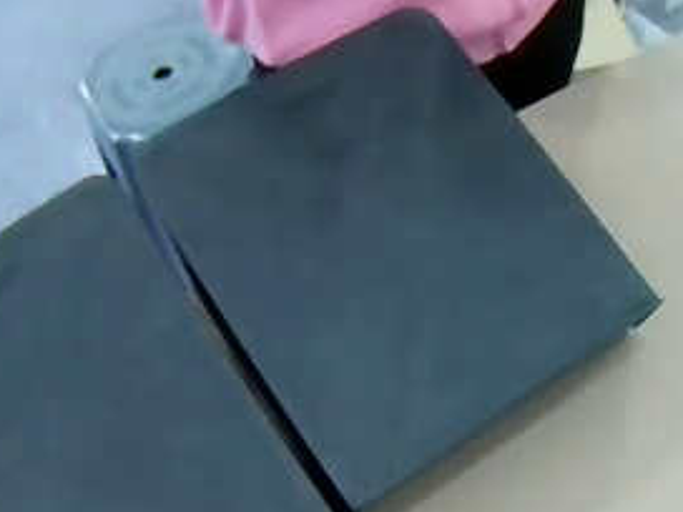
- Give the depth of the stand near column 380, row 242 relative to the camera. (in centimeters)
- approx. 51.8cm
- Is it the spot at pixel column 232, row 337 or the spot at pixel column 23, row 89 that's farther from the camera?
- the spot at pixel column 23, row 89
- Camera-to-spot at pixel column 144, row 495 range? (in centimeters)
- approx. 46.5cm
